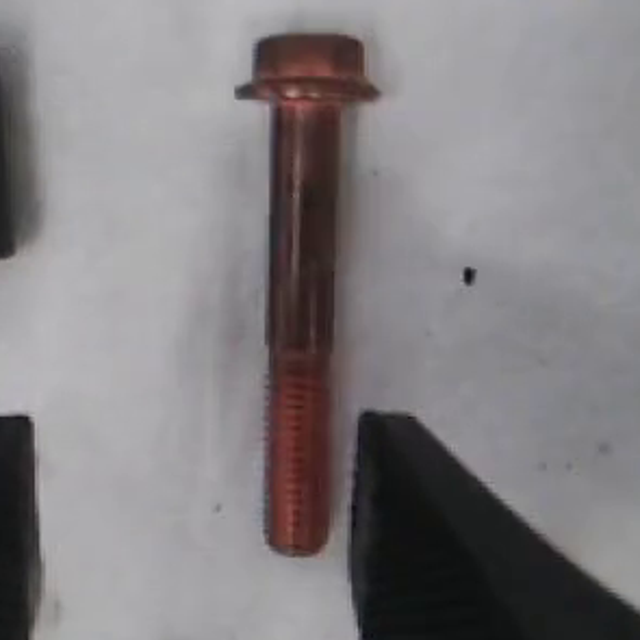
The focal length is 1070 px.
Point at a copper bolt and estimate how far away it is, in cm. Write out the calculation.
Position in the image: (309, 77)
Edges: (306, 35), (306, 554)
Apparent size = 554 - 35 = 519 px
Real size: about 8.4 cm
Depth = focal length * real size / apparent size = 1070 * 8.4 / 519 = 17.3 cm
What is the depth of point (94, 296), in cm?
18.6
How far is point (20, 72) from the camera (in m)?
0.193
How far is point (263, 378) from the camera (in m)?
0.181
